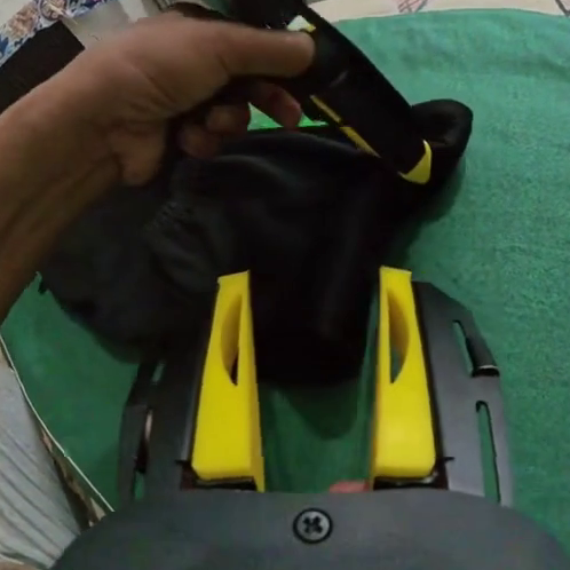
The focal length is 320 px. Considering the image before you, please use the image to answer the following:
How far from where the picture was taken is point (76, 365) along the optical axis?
0.418m

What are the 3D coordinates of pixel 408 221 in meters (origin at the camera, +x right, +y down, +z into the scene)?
(0.112, -0.059, 0.277)

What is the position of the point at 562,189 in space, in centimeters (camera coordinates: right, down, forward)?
(25.2, -9.0, 21.7)

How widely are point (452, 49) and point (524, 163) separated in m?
0.253

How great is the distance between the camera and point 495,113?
0.284 metres

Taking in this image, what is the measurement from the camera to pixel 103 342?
15.94 inches

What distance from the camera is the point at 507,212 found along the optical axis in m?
0.235

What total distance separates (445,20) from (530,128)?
31.2cm

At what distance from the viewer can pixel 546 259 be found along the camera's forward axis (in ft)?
0.668

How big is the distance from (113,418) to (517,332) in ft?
1.385

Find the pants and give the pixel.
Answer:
(263, 250)

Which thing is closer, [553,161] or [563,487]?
[563,487]

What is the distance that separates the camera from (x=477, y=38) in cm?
34.3

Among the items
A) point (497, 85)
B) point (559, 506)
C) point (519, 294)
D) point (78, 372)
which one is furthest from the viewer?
point (78, 372)

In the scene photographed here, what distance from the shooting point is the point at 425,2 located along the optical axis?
18.86 inches

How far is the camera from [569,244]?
7.82 inches

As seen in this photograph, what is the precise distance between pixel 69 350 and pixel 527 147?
66.2 cm
